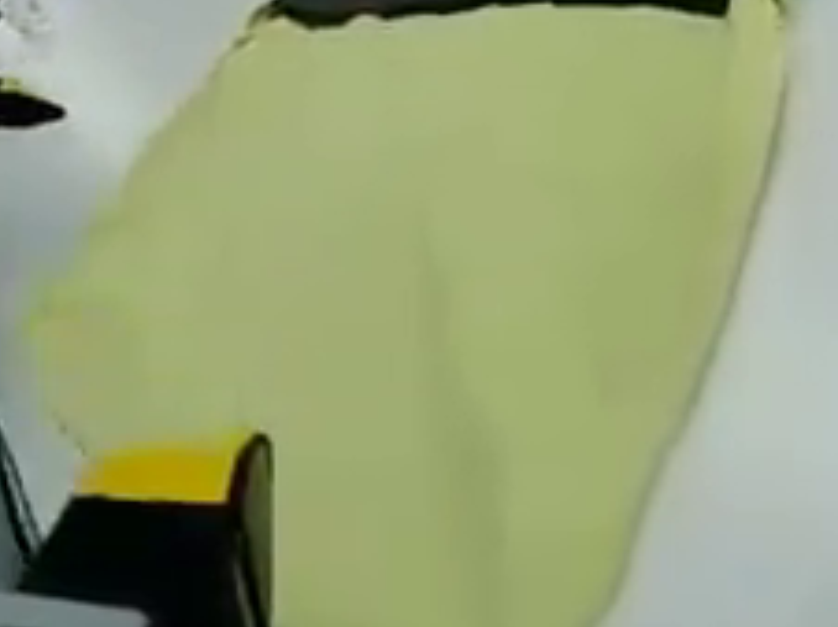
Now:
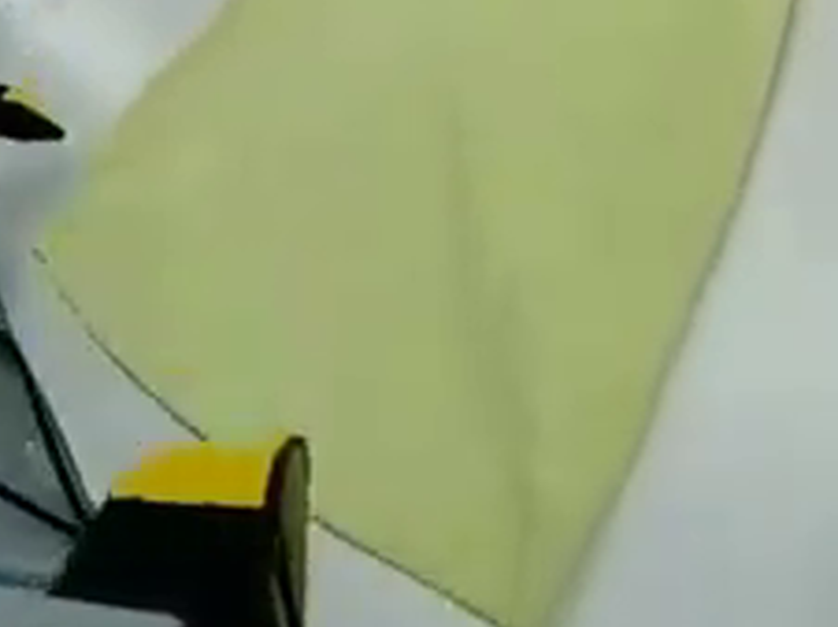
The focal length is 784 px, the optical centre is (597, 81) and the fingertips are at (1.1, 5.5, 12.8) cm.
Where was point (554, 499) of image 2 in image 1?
out of view
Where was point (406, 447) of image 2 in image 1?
[379, 565]
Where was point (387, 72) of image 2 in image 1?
[361, 174]
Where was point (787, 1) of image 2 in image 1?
[772, 122]
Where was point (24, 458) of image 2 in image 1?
out of view
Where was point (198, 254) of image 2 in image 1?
[172, 351]
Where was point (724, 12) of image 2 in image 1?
[706, 132]
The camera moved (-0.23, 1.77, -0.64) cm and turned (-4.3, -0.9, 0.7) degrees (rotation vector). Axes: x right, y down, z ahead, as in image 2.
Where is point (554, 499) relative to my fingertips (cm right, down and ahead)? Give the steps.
Match in image 1: out of view, so can't triangulate
Depth: about 14.0 cm
Right of the camera: about -0.9 cm
Down from the camera: about 8.3 cm
Offset = (right, down, depth) - fingertips = (-0.9, 8.3, 14.0) - (1.1, 5.5, 12.8) = (-2.0, 2.8, 1.2) cm
Between the fingers? no
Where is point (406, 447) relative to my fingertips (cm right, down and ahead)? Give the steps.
Match in image 1: (379, 565)
Lens distortion: too large to triangulate
Depth: about 16.3 cm
Right of the camera: about -4.4 cm
Down from the camera: about 8.4 cm
Offset = (right, down, depth) - fingertips = (-4.4, 8.4, 16.3) - (1.1, 5.5, 12.8) = (-5.5, 2.9, 3.5) cm
Between the fingers? no
